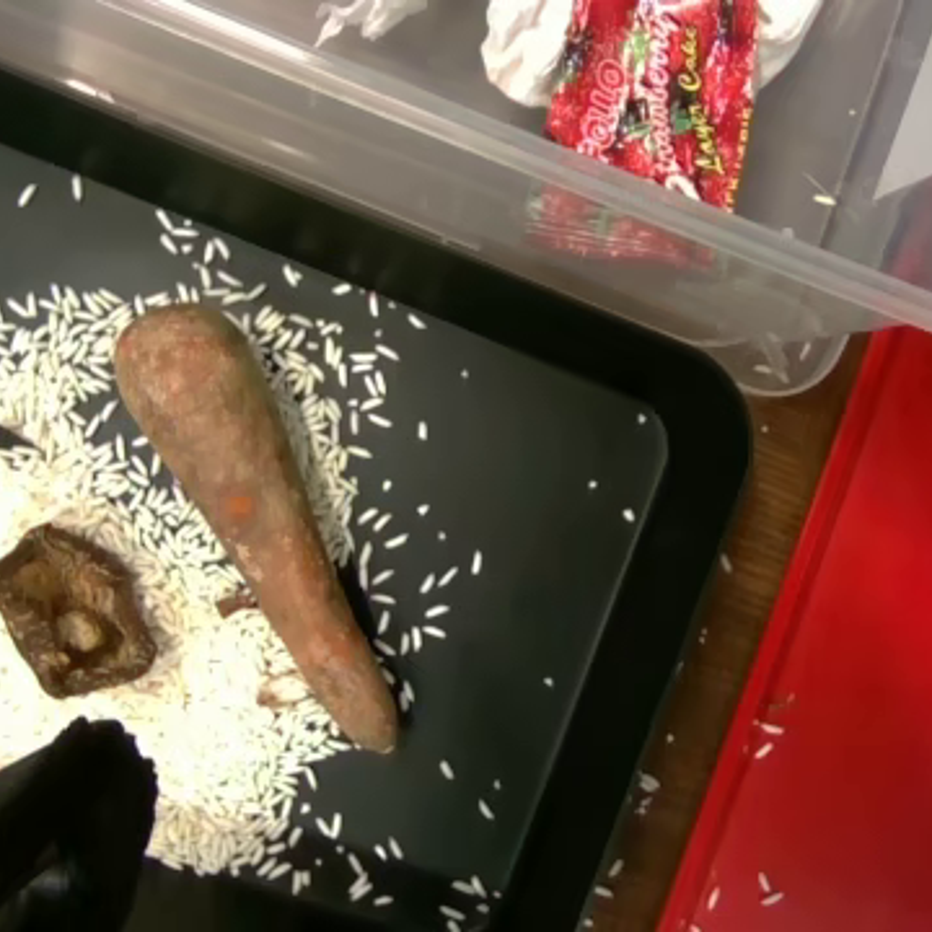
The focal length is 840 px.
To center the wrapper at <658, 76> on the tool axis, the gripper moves 3 cm to the right and 7 cm up.
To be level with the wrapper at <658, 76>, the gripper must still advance 17 cm.
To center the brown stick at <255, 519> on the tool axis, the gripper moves 7 cm to the left and 3 cm down.
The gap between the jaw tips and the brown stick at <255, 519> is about 13 cm.
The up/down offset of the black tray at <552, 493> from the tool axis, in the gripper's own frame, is 4 cm down.
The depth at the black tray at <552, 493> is 24 cm.
